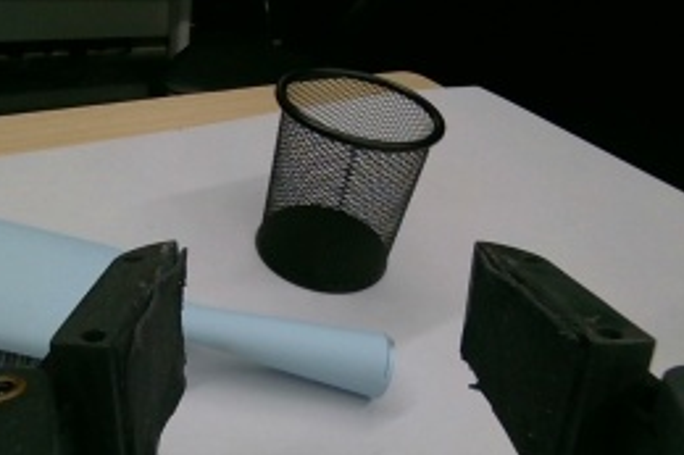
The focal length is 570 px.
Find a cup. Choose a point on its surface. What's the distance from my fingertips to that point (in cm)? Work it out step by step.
Where the fingertips would meet: pixel (337, 324), depth ≈ 11.4 cm
Cup: pixel (348, 211), depth ≈ 29.5 cm
Ahead = object depth - fingertip depth = 29.5 - 11.4 = 18.1 cm
Right of the fingertips ≈ 2.1 cm
Down from the fingertips ≈ -4.6 cm
Straight-line distance = √(ahead² + right² + down²) = √(18.1² + 2.1² + (-4.6)²) = 18.8 cm
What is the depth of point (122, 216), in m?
0.352
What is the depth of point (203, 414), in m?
0.254
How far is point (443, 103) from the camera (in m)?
0.602
